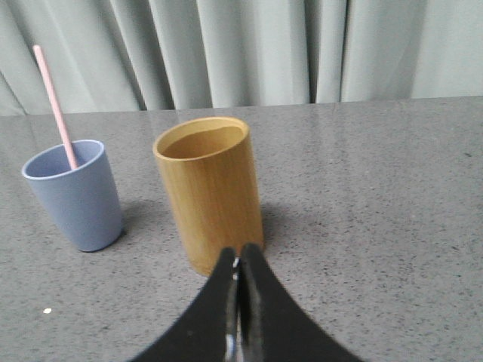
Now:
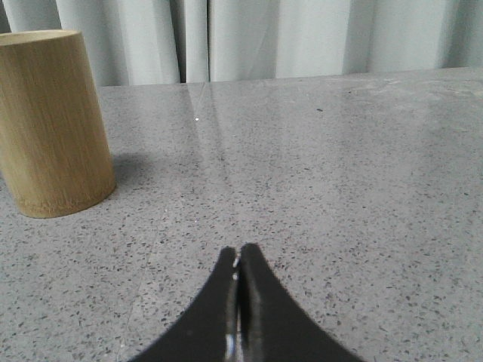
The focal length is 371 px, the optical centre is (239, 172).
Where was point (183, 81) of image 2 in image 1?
[314, 100]
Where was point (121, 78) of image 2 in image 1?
[254, 96]
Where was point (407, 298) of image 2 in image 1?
out of view
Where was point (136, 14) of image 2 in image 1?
[273, 40]
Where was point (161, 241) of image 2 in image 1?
hidden
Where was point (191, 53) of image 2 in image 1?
[323, 74]
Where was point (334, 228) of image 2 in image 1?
out of view
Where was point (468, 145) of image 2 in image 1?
out of view
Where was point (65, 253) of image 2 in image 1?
hidden
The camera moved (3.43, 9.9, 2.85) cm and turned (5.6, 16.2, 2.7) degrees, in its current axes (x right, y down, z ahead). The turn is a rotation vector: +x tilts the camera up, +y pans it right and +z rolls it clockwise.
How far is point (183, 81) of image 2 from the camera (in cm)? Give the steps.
In image 1: (314, 100)
Lens distortion: small
Without the rotation = (314, 100) rotated by (-5.6, -16.2, -2.7) degrees = (205, 137)
Disparity in y = 137 - 81 = 56 px
Pixels from centre = 137 - 172 = -35 px
Depth = (focal length · move down - pixels from centre · move ahead) / disparity = (371 · 9.9 - (-35) · 2.85) / 56 = (3672.9 - (-99.75)) / 56 = 3772.65 / 56 = 67.4 cm
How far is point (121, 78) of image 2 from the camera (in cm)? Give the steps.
In image 1: (254, 96)
Lens distortion: small
Without the rotation = (254, 96) rotated by (-5.6, -16.2, -2.7) degrees = (145, 134)
Disparity in y = 134 - 78 = 56 px
Pixels from centre = 134 - 172 = -38 px
Depth = (focal length · move down - pixels from centre · move ahead) / disparity = (371 · 9.9 - (-38) · 2.85) / 56 = (3672.9 - (-108.3)) / 56 = 3781.2 / 56 = 67.5 cm
